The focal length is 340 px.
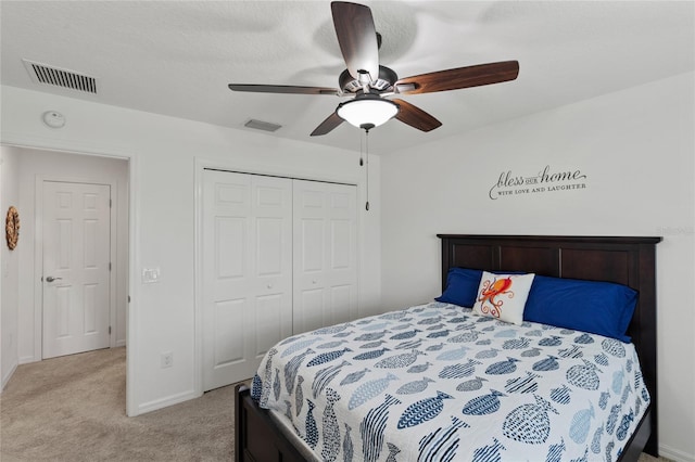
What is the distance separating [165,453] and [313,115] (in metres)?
2.58

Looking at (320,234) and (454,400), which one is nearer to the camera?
(454,400)

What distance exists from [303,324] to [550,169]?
268 centimetres

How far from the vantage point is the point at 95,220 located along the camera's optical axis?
4039 millimetres

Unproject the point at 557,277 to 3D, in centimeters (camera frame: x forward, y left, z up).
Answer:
(261, -160, -35)

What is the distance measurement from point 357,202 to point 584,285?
7.80ft

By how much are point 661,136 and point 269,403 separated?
288 centimetres

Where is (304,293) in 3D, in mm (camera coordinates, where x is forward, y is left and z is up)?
(3619, 453, -659)

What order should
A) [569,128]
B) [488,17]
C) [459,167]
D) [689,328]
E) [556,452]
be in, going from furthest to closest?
[459,167]
[569,128]
[689,328]
[488,17]
[556,452]

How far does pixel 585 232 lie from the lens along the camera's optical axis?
2494 millimetres

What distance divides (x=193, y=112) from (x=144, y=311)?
1.62 metres

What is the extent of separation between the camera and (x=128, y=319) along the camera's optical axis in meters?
2.63

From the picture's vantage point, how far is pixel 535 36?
1.68 metres

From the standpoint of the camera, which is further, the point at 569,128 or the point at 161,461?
the point at 569,128

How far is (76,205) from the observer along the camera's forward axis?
12.9 ft

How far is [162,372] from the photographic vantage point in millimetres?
2768

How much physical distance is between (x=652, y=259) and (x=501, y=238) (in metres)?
0.99

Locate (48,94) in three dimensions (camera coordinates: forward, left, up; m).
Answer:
(2.34, 2.04, 0.93)

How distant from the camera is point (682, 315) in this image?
6.92 feet

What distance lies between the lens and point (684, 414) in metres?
2.09

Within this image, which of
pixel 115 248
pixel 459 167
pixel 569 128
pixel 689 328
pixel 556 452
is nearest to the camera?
pixel 556 452

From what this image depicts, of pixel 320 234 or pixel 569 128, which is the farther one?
pixel 320 234

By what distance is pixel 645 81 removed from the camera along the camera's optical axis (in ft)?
7.19
